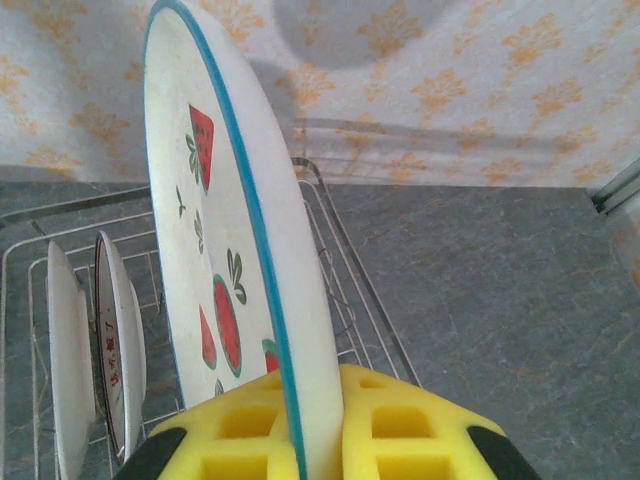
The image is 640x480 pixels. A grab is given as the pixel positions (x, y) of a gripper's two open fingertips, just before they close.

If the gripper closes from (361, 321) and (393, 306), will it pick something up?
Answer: Yes

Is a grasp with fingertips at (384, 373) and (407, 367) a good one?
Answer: No

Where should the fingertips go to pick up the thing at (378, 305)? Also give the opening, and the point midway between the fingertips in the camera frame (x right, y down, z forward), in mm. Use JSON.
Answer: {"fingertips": [[358, 300], [380, 293]], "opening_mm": 29, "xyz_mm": [53, 70, 455]}

